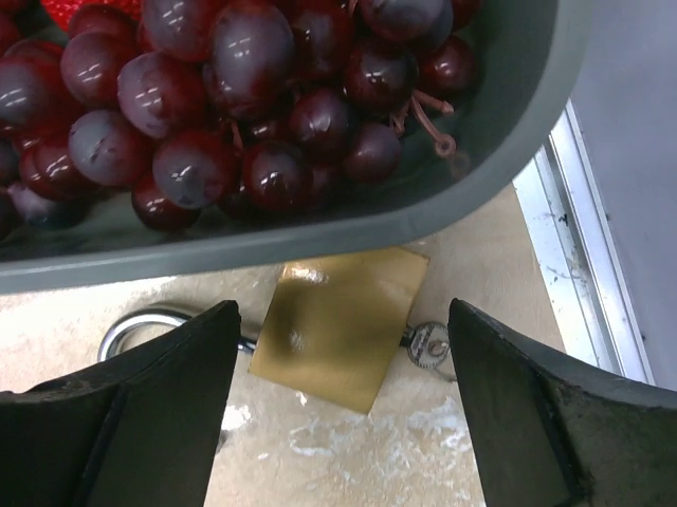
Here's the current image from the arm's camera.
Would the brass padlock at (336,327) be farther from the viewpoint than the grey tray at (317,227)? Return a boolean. True
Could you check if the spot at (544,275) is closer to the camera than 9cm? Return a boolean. False
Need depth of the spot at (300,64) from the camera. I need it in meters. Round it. I'd say 0.11m.
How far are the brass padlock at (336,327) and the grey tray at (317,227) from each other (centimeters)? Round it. About 6cm.
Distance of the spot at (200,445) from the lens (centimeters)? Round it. About 11cm from the camera.
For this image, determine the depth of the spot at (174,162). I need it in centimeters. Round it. Close to 11cm.
